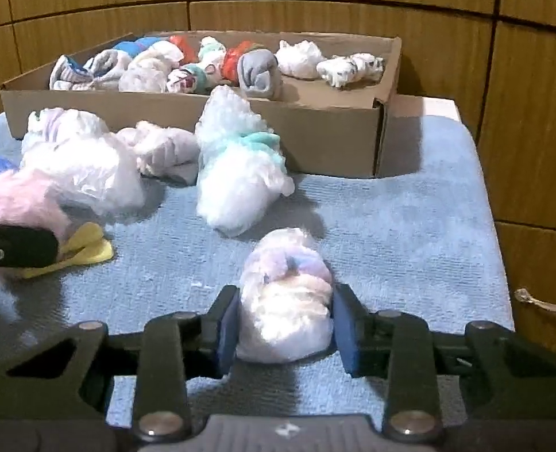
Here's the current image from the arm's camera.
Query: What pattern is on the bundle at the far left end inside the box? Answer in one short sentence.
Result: It has stripes.
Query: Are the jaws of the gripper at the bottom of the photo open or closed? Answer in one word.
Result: Open
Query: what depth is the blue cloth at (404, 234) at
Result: It's about 20.1 centimetres away.
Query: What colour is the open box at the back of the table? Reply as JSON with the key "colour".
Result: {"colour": "brown"}
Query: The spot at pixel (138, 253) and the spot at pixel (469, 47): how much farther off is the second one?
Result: Roughly 17.1 centimetres.
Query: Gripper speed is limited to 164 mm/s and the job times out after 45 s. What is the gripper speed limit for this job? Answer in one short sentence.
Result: The gripper speed limit is 164 mm/s.
